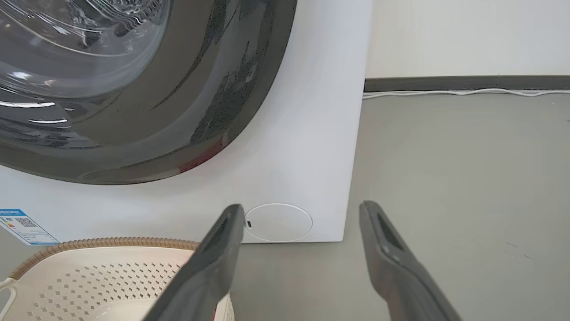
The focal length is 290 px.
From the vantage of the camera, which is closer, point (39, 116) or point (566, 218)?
point (39, 116)

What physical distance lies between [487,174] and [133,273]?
30.40 inches

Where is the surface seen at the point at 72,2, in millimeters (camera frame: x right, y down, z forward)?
(-222, -165, 316)

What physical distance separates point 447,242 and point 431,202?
104mm

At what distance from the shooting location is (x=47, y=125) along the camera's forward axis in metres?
0.344

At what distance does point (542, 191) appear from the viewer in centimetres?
61.7

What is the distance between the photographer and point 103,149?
352mm

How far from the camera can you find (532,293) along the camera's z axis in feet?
1.468

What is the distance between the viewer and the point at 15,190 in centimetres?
46.1

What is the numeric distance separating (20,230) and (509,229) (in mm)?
937

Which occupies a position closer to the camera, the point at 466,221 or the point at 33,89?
the point at 33,89

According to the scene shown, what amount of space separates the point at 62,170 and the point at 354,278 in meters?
0.467

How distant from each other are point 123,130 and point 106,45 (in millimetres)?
93

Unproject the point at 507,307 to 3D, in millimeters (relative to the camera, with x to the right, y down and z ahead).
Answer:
(368, 242, 431)

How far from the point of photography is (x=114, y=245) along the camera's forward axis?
41.2cm

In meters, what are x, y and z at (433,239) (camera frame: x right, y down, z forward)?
(0.293, 0.156, 0.540)

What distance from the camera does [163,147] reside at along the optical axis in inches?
13.54

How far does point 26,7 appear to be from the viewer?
1.038 feet

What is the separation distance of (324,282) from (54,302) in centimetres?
40.6

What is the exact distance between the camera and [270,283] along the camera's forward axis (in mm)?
498

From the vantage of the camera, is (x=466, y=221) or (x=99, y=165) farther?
(x=466, y=221)
